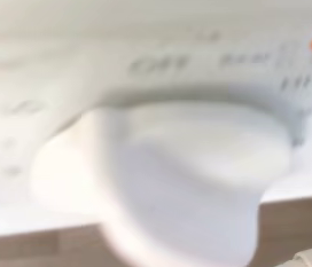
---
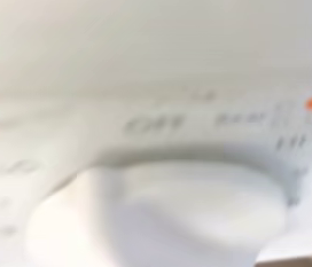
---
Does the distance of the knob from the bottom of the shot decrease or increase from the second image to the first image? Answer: Increase.
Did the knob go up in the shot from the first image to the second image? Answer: No.
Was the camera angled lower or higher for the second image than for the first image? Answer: Higher.
